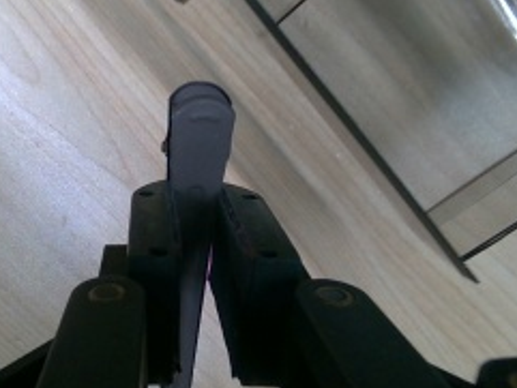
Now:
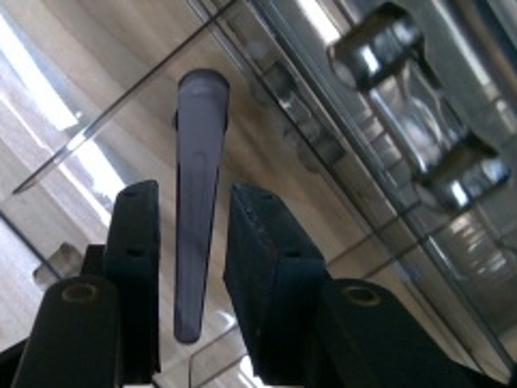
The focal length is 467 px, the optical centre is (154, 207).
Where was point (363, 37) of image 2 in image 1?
moved
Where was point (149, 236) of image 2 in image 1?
on the gripper
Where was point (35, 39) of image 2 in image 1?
out of view
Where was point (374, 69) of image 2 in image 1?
moved
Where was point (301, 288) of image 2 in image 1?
on the gripper
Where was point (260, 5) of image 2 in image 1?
out of view
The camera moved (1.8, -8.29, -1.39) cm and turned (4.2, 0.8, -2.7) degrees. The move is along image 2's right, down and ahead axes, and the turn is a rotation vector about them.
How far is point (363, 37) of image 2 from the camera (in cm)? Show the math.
In image 1: it moved, so can't triangulate
Estimated depth ≈ 7.4 cm
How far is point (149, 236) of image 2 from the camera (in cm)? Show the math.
In image 1: it moves with the camera, so can't triangulate
Estimated depth ≈ 8.2 cm
